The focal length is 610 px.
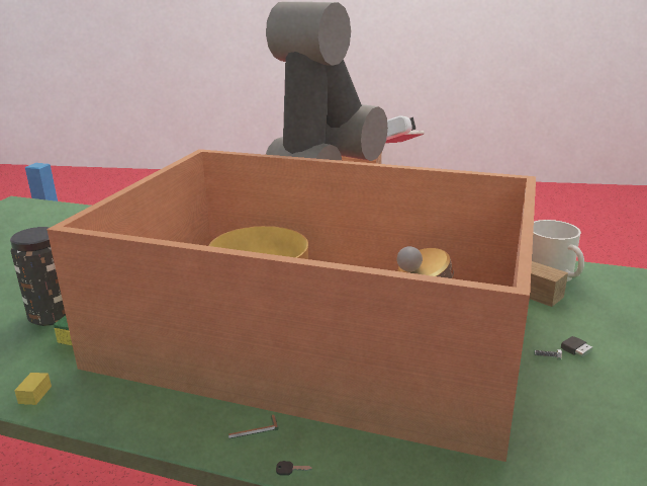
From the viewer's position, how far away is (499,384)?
2.178 feet

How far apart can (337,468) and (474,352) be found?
0.681 ft

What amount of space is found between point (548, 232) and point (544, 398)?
43.2 cm

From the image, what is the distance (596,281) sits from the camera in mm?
1098

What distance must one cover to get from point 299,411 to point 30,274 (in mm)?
487

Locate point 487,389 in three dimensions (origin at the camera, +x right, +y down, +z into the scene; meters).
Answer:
(0.182, 0.162, 0.671)

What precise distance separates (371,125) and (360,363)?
1.968 ft

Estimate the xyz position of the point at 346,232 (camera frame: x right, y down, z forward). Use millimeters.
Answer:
(41, -19, 1089)

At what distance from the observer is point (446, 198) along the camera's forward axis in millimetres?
1004

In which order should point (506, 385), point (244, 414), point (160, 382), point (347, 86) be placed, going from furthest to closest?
point (347, 86), point (160, 382), point (244, 414), point (506, 385)

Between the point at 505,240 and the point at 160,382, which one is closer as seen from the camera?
the point at 160,382

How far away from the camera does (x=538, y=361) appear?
34.59 inches

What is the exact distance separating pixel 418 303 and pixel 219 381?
0.988 ft

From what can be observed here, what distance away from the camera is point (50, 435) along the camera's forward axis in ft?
2.506

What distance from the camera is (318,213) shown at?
42.96 inches

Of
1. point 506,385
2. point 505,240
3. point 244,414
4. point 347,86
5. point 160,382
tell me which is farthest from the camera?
point 347,86

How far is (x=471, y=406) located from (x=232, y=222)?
62.5 cm

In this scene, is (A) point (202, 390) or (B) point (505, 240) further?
(B) point (505, 240)

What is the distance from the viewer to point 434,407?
70.4 centimetres

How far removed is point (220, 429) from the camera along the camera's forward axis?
0.759 meters

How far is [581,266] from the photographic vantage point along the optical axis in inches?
41.17

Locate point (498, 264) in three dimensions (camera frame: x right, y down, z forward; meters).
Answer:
(0.295, 0.037, 1.020)
